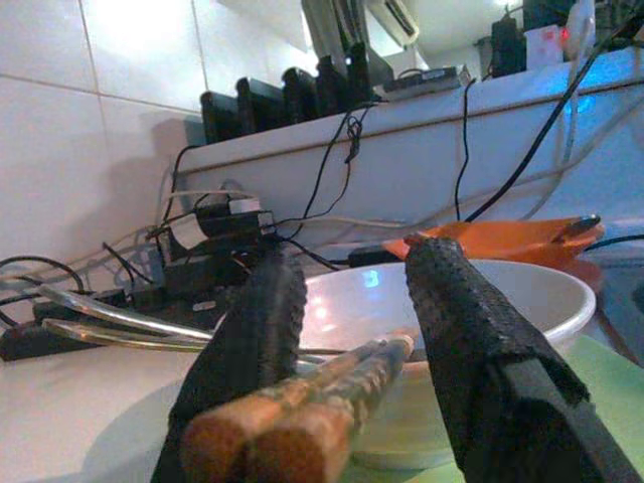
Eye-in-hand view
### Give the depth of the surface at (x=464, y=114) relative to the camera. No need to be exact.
approximately 53 cm

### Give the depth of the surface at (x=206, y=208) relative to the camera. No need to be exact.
approximately 64 cm

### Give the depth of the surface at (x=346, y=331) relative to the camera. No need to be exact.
approximately 26 cm

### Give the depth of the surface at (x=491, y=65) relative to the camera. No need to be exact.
approximately 57 cm

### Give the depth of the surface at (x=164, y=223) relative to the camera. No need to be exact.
approximately 61 cm

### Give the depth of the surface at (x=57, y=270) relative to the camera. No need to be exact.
approximately 55 cm

